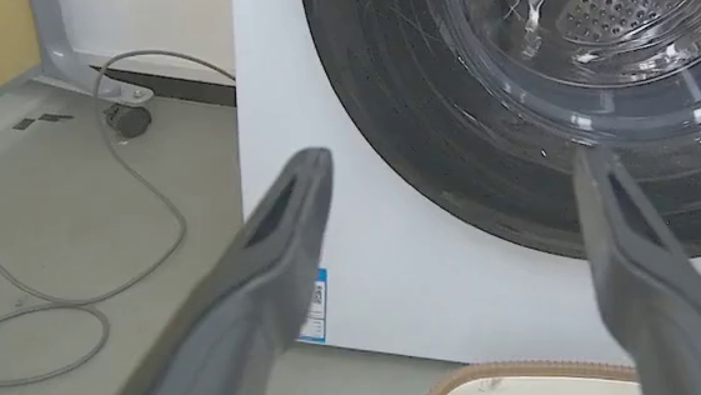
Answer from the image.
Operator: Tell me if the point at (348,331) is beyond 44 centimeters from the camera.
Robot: yes
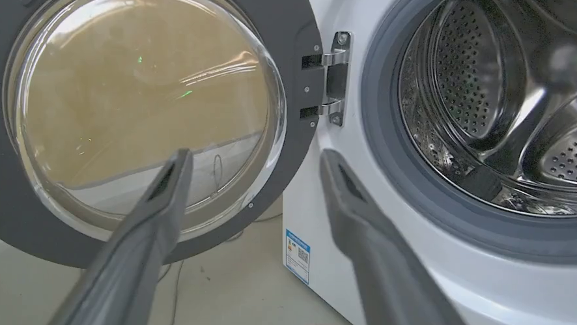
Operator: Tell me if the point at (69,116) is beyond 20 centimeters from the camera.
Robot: yes
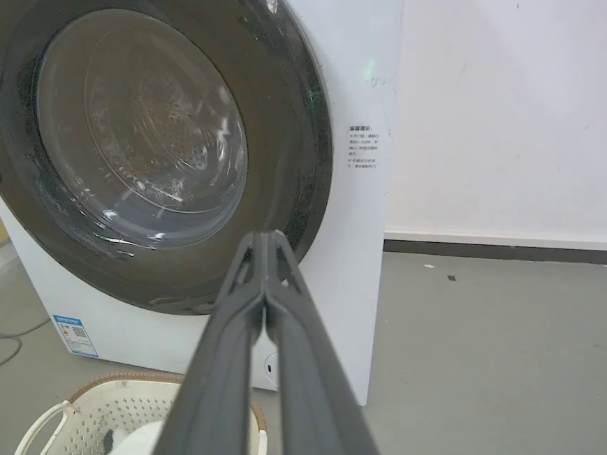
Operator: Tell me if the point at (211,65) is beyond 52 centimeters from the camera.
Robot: no
